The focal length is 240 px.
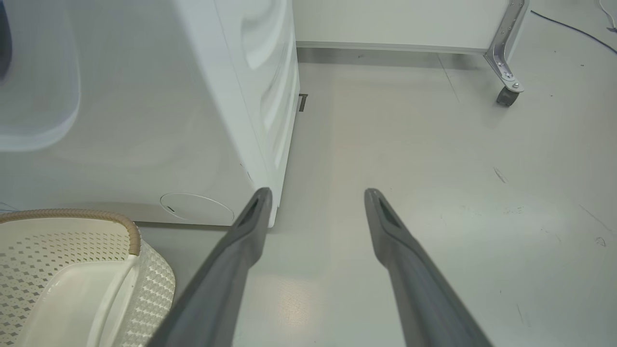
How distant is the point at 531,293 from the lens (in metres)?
0.333

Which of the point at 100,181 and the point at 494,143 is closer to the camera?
the point at 100,181

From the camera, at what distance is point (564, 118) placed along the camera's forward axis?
0.564 metres

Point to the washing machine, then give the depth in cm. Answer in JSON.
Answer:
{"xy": [144, 120], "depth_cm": 21.1}

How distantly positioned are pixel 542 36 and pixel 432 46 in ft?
1.962

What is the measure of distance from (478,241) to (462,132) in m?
0.276

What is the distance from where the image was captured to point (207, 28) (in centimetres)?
16.7

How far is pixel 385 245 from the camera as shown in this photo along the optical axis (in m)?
0.081

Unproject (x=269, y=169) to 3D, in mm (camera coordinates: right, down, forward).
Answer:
(-56, -4, 350)

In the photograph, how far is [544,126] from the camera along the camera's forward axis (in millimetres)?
551

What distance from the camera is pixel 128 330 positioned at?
0.782 feet

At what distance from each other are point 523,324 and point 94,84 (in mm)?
562

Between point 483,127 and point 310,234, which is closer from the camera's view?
point 310,234

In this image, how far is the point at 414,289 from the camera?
63mm

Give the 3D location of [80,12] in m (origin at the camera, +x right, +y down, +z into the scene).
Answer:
(-0.144, -0.101, 0.140)

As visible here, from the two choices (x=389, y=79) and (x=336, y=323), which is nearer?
(x=336, y=323)

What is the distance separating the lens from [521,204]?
0.426 m

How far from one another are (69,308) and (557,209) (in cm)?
84.2
